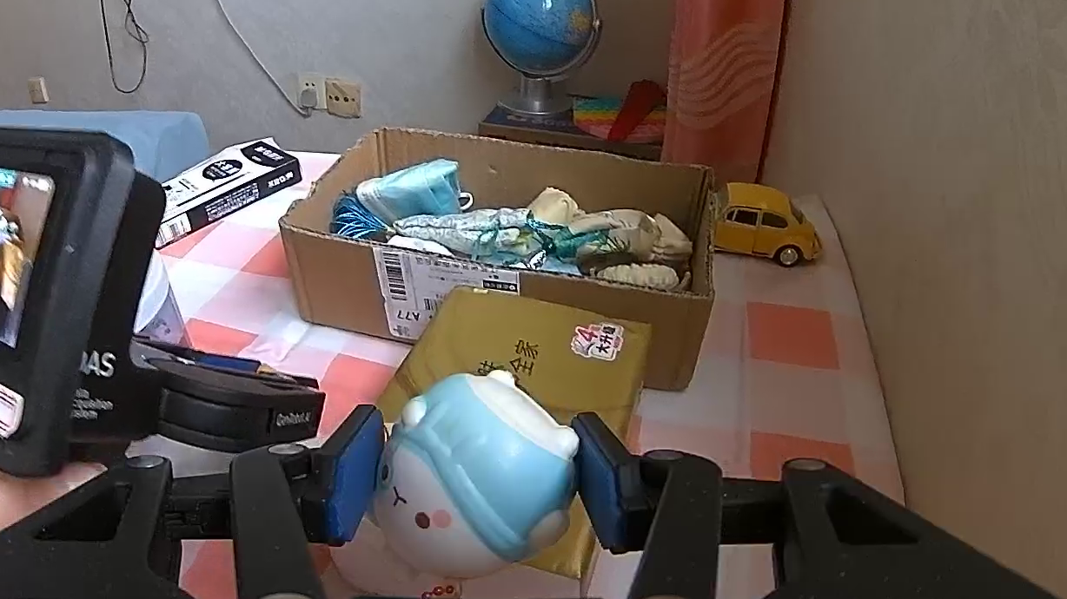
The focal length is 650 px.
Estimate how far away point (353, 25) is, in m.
1.334
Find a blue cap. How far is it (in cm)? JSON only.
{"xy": [480, 483], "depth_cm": 11.6}
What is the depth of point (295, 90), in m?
1.464
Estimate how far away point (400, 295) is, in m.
0.336
